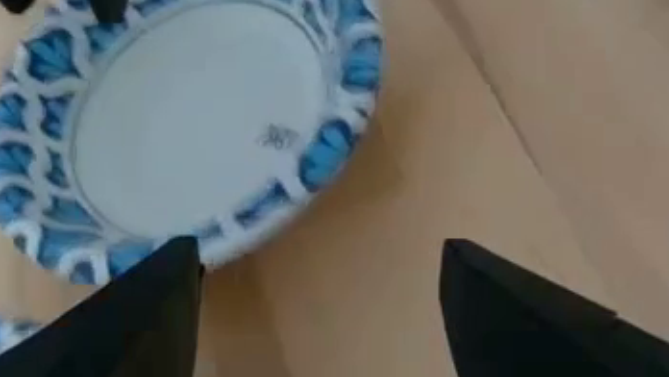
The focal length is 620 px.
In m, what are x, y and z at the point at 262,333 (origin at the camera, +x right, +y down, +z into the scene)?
(-0.027, 0.053, 0.229)

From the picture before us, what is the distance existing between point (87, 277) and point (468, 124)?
0.150 metres

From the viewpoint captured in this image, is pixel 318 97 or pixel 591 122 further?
pixel 318 97

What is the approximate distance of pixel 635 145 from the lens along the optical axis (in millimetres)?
221

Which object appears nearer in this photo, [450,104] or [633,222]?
[633,222]

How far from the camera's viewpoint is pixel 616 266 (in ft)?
0.679

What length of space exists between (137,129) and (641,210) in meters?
0.209

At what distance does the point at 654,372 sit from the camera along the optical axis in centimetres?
6.7

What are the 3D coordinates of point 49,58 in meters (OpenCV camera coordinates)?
(-0.137, -0.062, 0.284)

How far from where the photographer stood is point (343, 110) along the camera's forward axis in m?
0.208

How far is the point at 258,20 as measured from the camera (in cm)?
28.8

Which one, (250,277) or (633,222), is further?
(250,277)

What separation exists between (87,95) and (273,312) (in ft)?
0.500

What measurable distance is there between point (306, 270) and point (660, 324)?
0.115 meters

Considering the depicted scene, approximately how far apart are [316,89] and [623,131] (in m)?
0.118

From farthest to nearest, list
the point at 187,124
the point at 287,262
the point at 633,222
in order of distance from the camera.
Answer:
the point at 187,124
the point at 287,262
the point at 633,222

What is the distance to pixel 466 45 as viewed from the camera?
0.840 ft

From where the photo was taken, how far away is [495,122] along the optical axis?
0.239 metres

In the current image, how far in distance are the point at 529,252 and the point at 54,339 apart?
17.7 centimetres

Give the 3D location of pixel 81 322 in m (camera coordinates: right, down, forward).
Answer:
(-0.029, 0.015, 0.070)

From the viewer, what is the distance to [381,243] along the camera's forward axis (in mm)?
232

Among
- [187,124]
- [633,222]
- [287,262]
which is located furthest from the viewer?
[187,124]

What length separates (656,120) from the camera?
223 millimetres
